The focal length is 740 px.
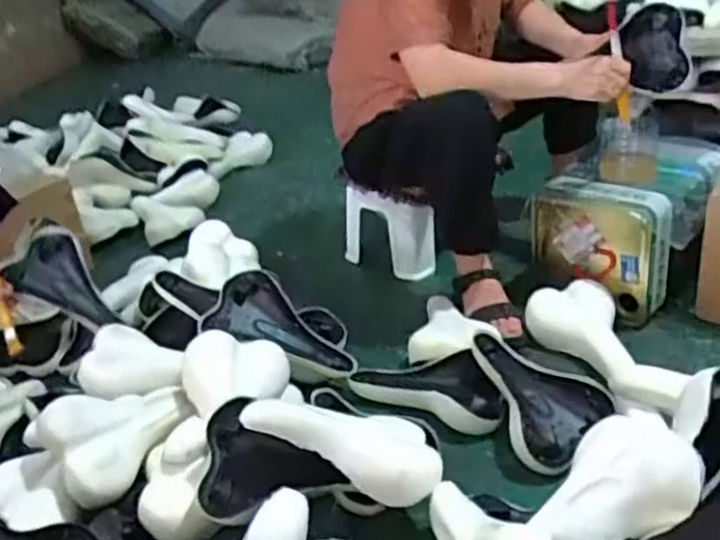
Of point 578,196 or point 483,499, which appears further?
point 578,196

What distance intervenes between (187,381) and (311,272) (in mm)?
624

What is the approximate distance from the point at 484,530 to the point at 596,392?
370mm

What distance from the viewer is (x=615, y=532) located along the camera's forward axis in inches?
30.52

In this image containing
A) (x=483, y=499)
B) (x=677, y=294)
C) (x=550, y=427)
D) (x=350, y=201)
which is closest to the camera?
(x=483, y=499)

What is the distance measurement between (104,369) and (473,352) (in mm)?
599

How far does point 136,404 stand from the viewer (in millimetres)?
1075

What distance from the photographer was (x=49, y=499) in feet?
3.234

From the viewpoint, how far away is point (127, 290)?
1427 millimetres

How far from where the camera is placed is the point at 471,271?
4.509 feet

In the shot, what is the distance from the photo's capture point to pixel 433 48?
1152 mm

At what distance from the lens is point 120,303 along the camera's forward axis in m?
1.420

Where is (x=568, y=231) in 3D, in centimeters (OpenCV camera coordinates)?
(38.3, -7.0, 135.8)

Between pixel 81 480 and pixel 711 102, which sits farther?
pixel 711 102

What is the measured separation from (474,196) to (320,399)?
0.573m

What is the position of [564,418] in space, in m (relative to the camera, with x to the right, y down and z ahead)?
(0.297, 0.215, 1.074)

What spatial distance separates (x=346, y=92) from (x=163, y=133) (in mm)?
1009

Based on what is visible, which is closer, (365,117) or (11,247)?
(365,117)

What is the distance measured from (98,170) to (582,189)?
1275mm

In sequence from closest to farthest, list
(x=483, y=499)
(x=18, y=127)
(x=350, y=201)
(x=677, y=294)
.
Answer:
(x=483, y=499) → (x=677, y=294) → (x=350, y=201) → (x=18, y=127)

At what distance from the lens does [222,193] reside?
204.8cm

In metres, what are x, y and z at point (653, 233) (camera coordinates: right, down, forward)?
(0.492, -0.060, 1.235)

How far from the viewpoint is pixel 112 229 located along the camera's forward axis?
6.001 feet
